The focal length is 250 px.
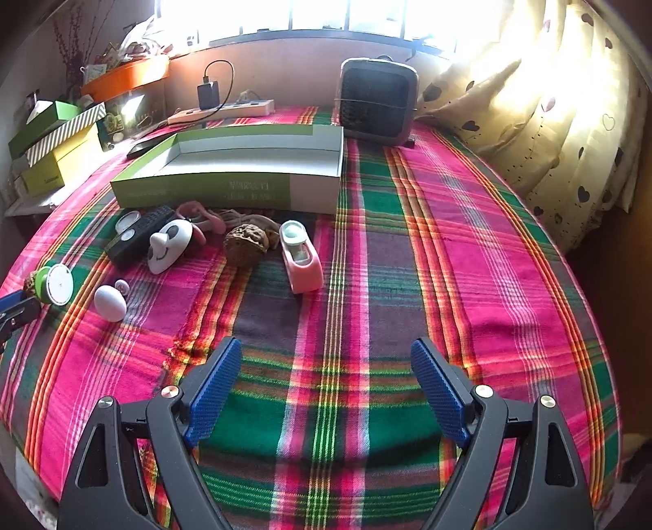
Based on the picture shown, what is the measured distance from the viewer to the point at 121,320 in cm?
12.6

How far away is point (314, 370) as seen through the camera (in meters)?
0.120

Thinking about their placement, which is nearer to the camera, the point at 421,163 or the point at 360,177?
the point at 360,177

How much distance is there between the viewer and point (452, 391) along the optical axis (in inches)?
2.74

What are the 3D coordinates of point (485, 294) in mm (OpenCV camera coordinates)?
(119, 15, 157)

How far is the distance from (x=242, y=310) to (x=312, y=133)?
242mm

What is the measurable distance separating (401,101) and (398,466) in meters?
0.379

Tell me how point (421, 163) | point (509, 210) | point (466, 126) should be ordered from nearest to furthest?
point (509, 210) < point (421, 163) < point (466, 126)

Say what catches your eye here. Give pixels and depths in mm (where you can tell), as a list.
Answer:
- black heater [377, 102]: 284 mm
- pink clip [300, 257]: 147 mm
- curtain [550, 122]

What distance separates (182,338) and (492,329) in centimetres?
19.3

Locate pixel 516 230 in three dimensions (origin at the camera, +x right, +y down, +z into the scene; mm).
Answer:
(216, -48, 219)

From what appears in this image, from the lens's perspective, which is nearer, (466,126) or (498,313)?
(498,313)

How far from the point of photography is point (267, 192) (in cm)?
18.8

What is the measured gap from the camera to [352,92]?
28.6cm

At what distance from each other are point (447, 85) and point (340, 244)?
53.5cm

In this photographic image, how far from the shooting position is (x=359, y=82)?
27.2 cm

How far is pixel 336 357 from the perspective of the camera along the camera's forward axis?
125 mm

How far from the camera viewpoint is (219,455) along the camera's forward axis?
8.5 cm
